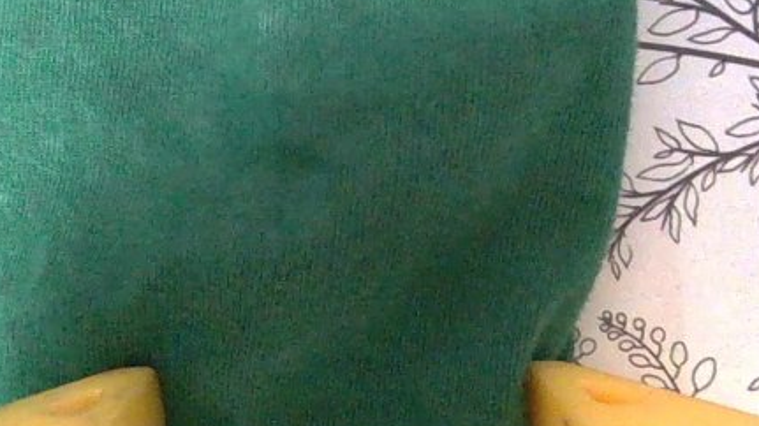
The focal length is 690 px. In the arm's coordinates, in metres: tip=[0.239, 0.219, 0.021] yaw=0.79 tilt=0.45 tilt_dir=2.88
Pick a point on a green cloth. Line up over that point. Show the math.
Green cloth: pixel (199, 39)
Where the gripper would land: (341, 396)
Gap right in the picture ≈ -0.017 m
Gap up in the picture ≈ 0.048 m
Picture right, in the arm's axes = (cos(yaw), sin(yaw)) = (cos(0.79), sin(0.79)) = (0.704, 0.710)
Picture up, in the arm's axes = (-sin(yaw), cos(yaw)) = (-0.710, 0.704)
Move = gap right × picture right + gap up × picture up = -0.017 × (0.704, 0.710) + 0.048 × (-0.710, 0.704) = (-0.046, 0.022) m
New position = tip + move = (0.239, 0.219) + (-0.046, 0.022) = (0.193, 0.241) m
Length of the move = √((-0.046)² + 0.022²) = 0.051 m
Lined up already (within 0.02 m)? 0.051 ≥ 0.02, so no
